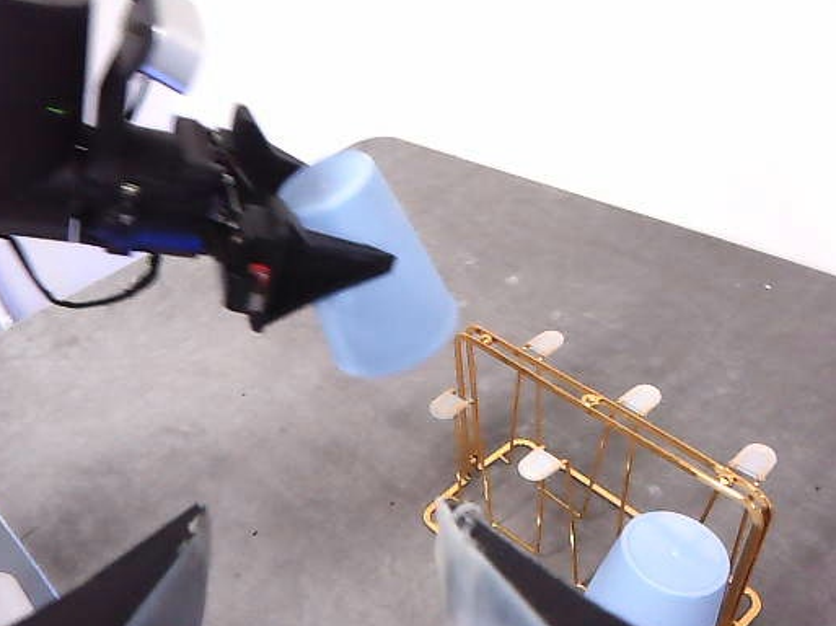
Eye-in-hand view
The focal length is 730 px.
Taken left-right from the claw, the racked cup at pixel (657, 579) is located 0.17 m right.
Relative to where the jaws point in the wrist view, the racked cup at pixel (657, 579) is 0.17 m down.
